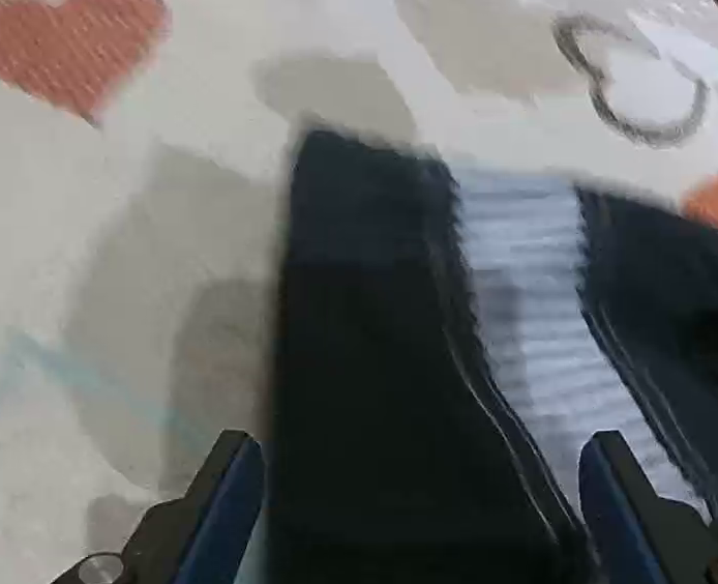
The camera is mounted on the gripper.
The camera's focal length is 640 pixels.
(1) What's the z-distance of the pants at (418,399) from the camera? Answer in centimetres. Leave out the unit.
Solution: 15.4
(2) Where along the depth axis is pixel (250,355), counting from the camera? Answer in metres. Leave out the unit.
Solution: 0.189
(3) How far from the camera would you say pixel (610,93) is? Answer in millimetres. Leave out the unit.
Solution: 339
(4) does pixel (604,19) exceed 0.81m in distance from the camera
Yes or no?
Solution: No
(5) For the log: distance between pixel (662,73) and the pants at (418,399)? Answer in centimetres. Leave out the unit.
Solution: 33.4
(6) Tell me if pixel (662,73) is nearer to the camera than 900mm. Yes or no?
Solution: Yes
